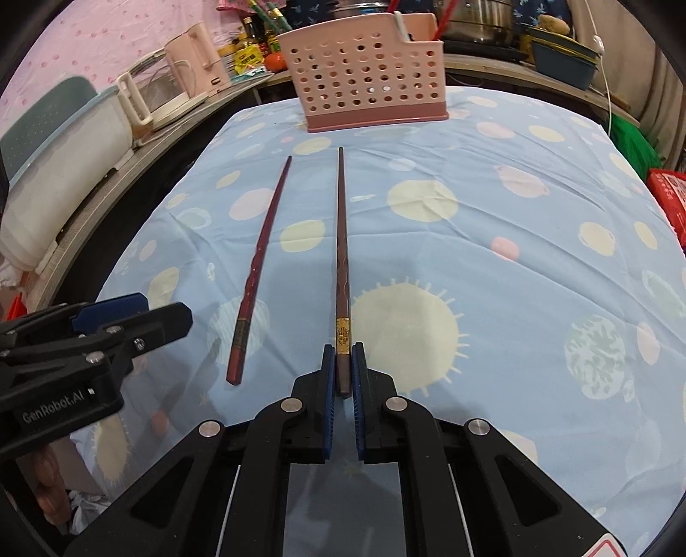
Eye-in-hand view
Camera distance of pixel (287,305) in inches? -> 6.2
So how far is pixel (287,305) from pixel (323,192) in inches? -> 4.3
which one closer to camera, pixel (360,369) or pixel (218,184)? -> pixel (360,369)
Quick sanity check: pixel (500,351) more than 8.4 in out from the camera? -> No
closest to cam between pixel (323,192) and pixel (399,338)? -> pixel (399,338)
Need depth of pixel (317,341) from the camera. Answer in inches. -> 5.5
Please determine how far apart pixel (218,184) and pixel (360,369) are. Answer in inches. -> 11.3
